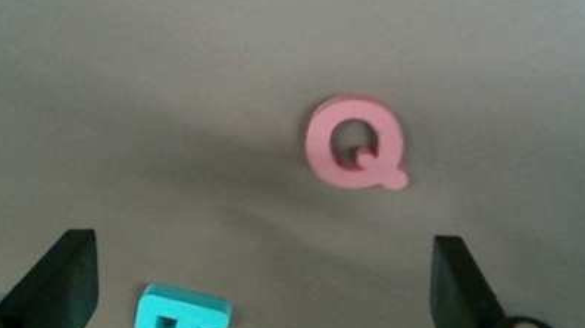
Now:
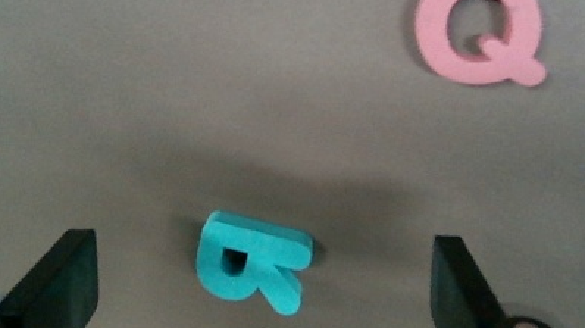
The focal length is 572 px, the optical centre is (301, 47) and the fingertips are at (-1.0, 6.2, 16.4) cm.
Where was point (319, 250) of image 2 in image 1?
[236, 315]
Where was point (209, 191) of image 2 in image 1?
[146, 269]
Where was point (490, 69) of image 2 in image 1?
[364, 177]
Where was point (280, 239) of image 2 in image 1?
[204, 307]
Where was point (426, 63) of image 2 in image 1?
[315, 172]
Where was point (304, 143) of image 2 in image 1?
[223, 230]
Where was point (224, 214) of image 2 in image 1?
[158, 287]
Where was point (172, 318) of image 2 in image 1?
out of view
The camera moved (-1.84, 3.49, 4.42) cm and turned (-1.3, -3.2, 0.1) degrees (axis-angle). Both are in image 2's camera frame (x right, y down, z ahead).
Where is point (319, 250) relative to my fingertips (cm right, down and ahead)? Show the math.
Same point in image 1: (236, 315)
Lens distortion: small
Without the rotation = (236, 315) rotated by (1.3, 3.2, -0.1) degrees = (269, 298)
Disparity in x = 269 - 319 = -50 px
Pixels from centre = 269 - 301 = -32 px
Depth = (focal length * move right - pixels from centre * move ahead) / disparity = (572 * (-1.84) - (-32) * 4.42) / (-50) = (-1052.48 - (-141.44)) / (-50) = -911.04 / (-50) = 18.2 cm
Right of the camera = (x - centre x) * depth / focal length = (319 - 301) * 18.2 / 572 = 0.6 cm
Down from the camera = (y - centre y) * depth / focal length = (250 - 47) * 18.2 / 572 = 6.5 cm
From the fingertips = (right, down, depth) - fingertips = (0.6, 6.5, 18.2) - (-1.0, 6.2, 16.4) = (1.6, 0.3, 1.8) cm
Between the fingers? no
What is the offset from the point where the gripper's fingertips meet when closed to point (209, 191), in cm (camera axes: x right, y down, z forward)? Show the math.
Same point in image 1: (146, 269)
Lens distortion: small
Without the rotation = (146, 269) rotated by (1.3, 3.2, -0.1) degrees = (181, 252)
Disparity in y = 252 - 191 = 61 px
Pixels from centre = 252 - 47 = 205 px
Depth = (focal length * move down - pixels from centre * move ahead) / disparity = (572 * 3.49 - 205 * 4.42) / 61 = (1996.28 - 906.1) / 61 = 1090.18 / 61 = 17.9 cm
Right of the camera = (x - centre x) * depth / focal length = (209 - 301) * 17.9 / 572 = -2.9 cm
Down from the camera = (y - centre y) * depth / focal length = (191 - 47) * 17.9 / 572 = 4.5 cm
From the fingertips = (right, down, depth) - fingertips = (-2.9, 4.5, 17.9) - (-1.0, 6.2, 16.4) = (-1.9, -1.7, 1.5) cm
Between the fingers? no
